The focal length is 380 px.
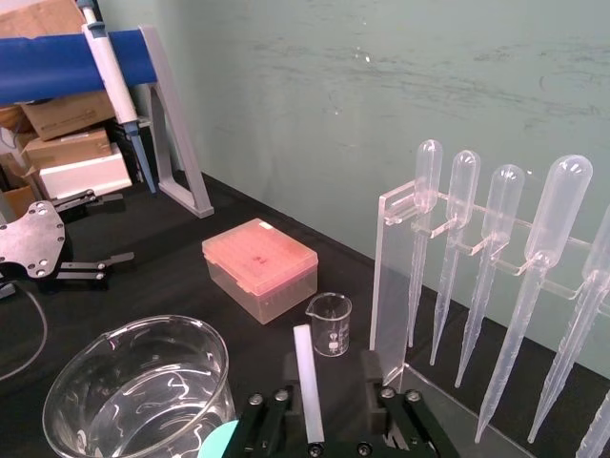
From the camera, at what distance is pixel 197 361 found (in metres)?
0.252

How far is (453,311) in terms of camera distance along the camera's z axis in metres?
0.401

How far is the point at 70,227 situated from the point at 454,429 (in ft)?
2.003

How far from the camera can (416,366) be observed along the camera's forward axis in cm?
33.9

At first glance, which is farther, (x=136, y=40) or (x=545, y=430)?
(x=136, y=40)

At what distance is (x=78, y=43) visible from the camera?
46.6cm

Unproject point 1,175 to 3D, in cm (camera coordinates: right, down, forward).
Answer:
(-162.3, -31.7, 196.5)

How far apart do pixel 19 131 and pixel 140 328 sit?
2014 millimetres

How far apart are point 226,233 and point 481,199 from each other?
1.345 ft

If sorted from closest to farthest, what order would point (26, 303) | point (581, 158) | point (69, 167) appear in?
1. point (581, 158)
2. point (26, 303)
3. point (69, 167)

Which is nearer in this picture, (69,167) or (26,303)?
(26,303)

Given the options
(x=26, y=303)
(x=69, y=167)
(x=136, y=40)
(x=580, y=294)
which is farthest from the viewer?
(x=69, y=167)

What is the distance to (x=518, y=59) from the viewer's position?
506 mm

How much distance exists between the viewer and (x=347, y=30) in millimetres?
695

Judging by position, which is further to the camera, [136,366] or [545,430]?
[545,430]

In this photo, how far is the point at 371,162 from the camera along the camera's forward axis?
0.782m

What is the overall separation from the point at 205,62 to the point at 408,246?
1093mm

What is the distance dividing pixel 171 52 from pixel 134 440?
4.343ft

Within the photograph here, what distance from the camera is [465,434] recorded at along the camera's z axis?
0.281m

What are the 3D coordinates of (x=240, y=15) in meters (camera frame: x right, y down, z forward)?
(-0.166, -0.537, 0.912)

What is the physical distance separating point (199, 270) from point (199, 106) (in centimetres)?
93.8

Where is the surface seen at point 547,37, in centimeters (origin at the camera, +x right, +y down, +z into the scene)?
(30.4, -25.1, 47.2)

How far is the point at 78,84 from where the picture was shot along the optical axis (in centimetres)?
47.5
